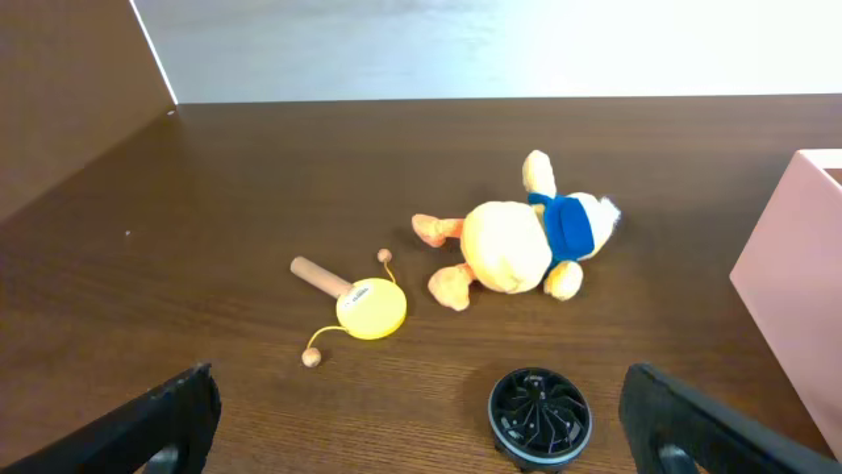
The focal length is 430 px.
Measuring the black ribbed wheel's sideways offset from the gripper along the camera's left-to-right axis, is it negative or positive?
positive
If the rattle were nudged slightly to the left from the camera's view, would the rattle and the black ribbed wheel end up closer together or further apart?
further apart
